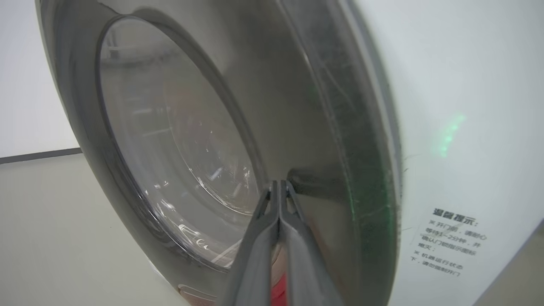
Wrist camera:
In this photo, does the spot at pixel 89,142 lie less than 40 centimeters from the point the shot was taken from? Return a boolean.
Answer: true
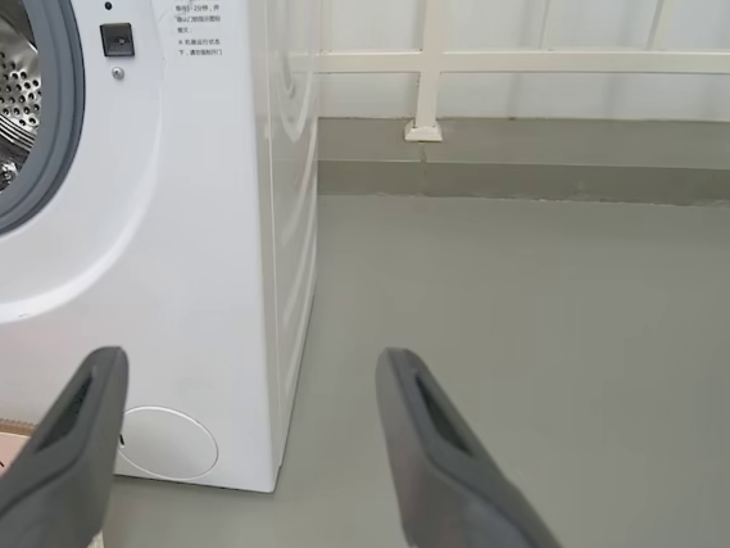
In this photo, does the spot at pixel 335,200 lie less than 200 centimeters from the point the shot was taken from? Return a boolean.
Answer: true
